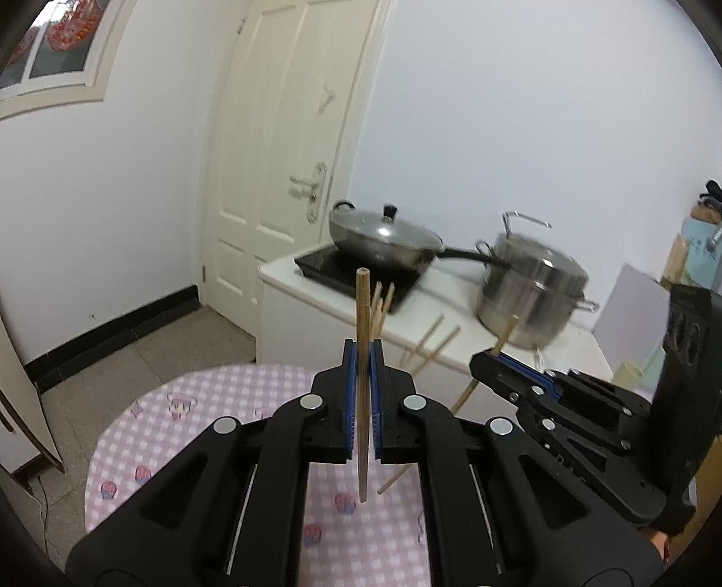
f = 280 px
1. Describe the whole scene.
A black gripper holds a thin wooden stick above a table, with more sticks just behind it. Cookware stands on a counter against a plain white wall. A closed door and a tiled floor are further back on the left.
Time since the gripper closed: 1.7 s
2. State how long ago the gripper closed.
1.7 s ago
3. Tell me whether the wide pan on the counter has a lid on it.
Yes, the pan is covered with a lid.
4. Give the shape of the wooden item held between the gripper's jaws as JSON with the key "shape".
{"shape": "long thin stick"}
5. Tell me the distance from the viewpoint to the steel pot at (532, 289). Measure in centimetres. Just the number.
52.8
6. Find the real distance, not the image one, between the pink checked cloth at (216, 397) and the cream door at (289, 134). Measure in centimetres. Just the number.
103.6
